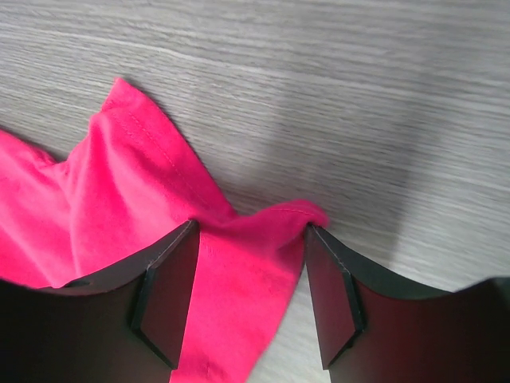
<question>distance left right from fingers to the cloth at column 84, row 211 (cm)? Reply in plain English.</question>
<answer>The horizontal offset in the image from the tool tip to the cloth is 9.7 centimetres to the left.</answer>
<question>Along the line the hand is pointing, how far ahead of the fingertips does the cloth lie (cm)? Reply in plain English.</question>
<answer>The remaining forward travel before the fingers are even with the cloth is 2.4 centimetres.</answer>
